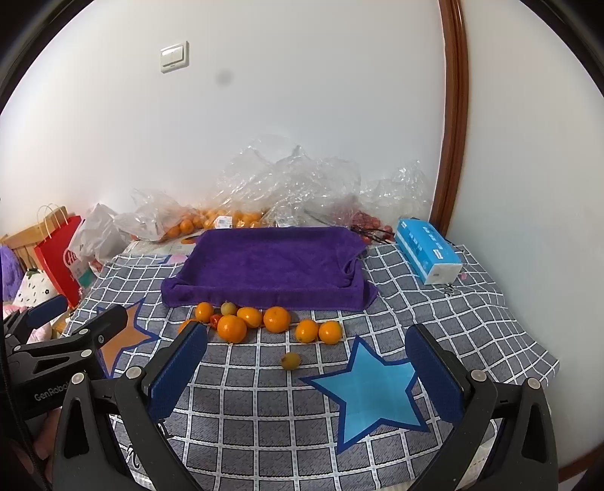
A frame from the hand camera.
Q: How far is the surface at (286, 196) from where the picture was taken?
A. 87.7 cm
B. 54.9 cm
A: B
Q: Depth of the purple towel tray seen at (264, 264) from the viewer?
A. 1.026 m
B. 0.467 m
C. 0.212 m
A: B
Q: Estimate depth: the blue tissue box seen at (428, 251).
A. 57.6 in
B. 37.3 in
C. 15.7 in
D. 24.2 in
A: C
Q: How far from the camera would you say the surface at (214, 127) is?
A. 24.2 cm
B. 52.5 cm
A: B
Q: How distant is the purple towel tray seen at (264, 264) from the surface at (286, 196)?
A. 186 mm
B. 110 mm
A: A
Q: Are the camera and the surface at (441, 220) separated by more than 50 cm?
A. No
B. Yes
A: B
